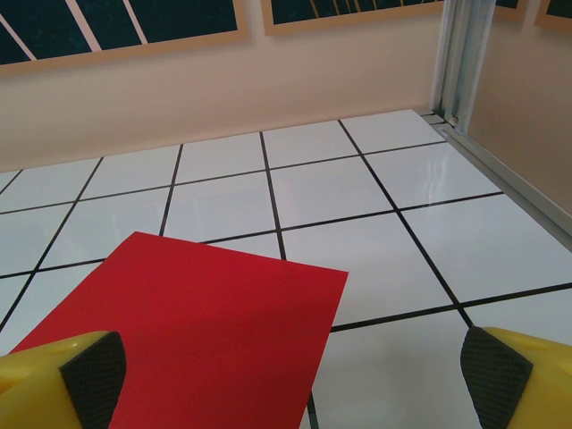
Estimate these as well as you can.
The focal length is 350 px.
To bring the tool in line with the red paper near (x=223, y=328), nudge it left.
In the gripper's forward direction, the gap from the tips to the red paper measures ten centimetres.
